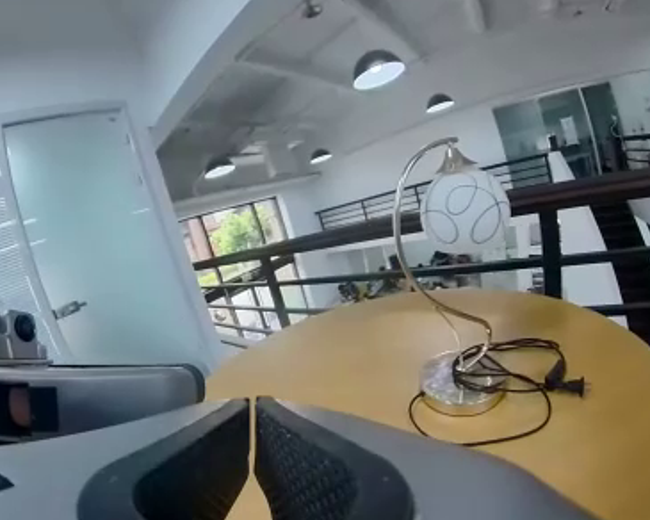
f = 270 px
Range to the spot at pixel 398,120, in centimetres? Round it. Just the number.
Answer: 504
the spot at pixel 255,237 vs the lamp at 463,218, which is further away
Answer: spot at pixel 255,237
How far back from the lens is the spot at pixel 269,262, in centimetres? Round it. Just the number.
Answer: 154
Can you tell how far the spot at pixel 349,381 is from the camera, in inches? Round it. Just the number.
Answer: 21
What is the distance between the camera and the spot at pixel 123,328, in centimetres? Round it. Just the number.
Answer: 139
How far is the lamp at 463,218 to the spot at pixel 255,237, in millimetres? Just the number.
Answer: 5221
